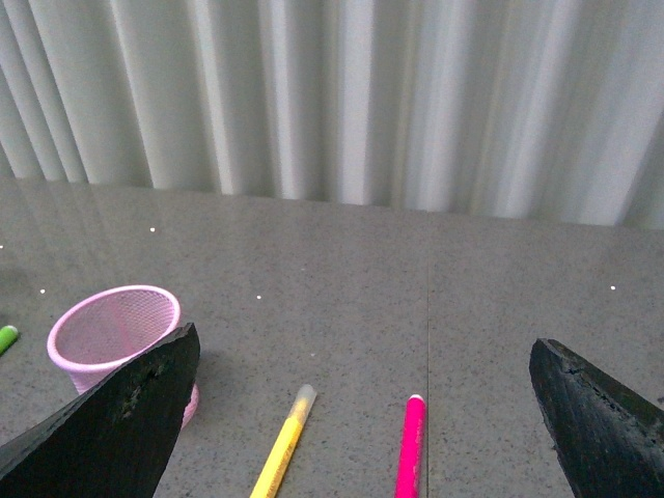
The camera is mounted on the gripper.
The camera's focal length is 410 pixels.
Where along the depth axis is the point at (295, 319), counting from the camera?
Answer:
0.449m.
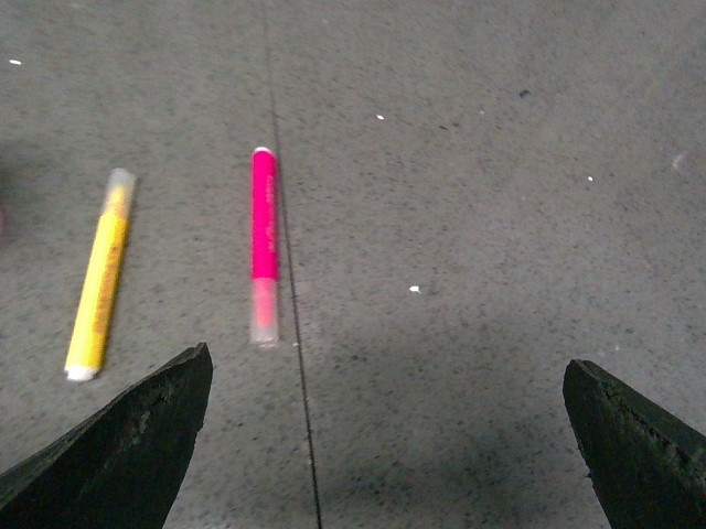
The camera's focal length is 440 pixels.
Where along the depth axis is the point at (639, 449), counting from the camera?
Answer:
0.078m.
